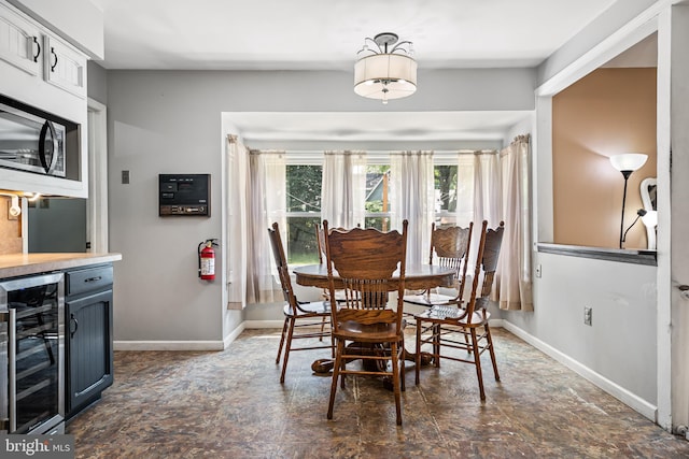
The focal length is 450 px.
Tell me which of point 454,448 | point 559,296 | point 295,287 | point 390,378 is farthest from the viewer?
point 295,287

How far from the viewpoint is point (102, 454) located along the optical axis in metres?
2.13

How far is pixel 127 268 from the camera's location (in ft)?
13.1

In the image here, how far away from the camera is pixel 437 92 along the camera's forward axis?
401cm

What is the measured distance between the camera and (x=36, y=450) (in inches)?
78.1

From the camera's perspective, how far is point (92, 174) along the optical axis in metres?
3.88

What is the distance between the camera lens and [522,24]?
318 centimetres

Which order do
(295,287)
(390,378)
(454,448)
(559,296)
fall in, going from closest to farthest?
(454,448), (390,378), (559,296), (295,287)

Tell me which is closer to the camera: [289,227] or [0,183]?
[0,183]

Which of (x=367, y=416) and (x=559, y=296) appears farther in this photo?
(x=559, y=296)

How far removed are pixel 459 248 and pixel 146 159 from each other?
282 cm

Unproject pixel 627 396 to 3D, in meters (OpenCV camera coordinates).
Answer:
(1.69, 1.00, 2.71)

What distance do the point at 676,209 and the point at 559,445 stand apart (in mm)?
1355

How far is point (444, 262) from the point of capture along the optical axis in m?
4.11

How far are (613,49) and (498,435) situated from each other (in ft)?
8.38

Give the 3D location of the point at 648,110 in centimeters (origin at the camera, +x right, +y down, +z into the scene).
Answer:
(263, -104, 392)

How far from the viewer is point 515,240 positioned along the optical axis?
167 inches

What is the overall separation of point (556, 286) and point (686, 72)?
1.83 meters

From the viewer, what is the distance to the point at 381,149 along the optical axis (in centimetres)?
502

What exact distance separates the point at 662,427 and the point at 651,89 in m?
2.88

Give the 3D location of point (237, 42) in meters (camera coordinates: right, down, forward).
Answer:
(-0.82, -1.43, 3.46)

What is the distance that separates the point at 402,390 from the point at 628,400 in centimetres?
134

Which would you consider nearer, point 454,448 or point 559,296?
point 454,448
